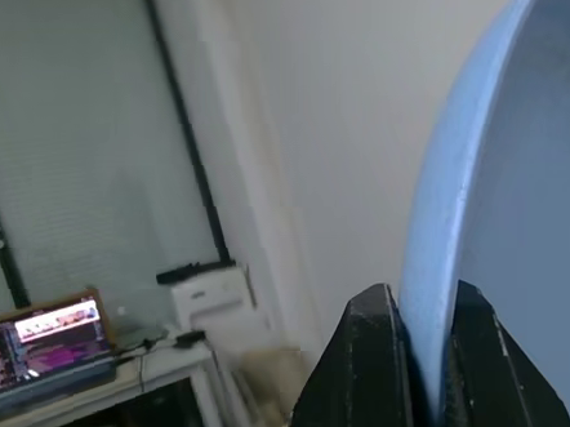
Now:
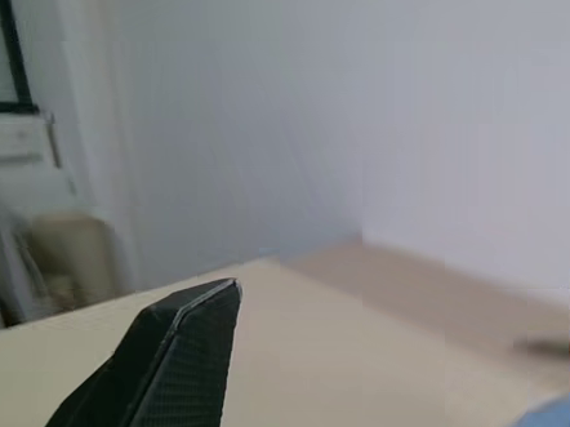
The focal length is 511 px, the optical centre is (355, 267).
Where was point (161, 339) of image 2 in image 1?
on the gripper
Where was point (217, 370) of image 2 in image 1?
on the gripper
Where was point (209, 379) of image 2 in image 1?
on the gripper
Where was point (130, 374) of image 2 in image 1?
on the gripper
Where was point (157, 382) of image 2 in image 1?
on the gripper
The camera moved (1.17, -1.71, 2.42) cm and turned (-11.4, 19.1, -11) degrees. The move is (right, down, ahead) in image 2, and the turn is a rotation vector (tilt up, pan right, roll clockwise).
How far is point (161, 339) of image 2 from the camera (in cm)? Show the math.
In image 1: it moves with the camera, so can't triangulate
Depth ~ 6.9 cm
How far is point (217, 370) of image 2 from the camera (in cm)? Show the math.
In image 1: it moves with the camera, so can't triangulate
Depth ~ 8.8 cm
